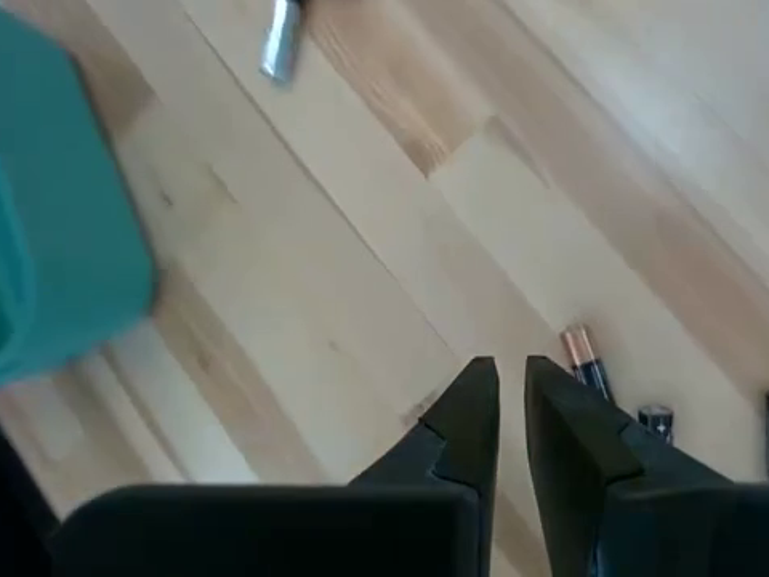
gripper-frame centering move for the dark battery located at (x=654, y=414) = right by 0.072 m; down by 0.067 m
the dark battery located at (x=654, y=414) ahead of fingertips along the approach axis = 0.089 m
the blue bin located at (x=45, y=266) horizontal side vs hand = left
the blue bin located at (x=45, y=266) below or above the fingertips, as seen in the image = above
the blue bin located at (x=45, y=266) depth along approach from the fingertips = 0.118 m
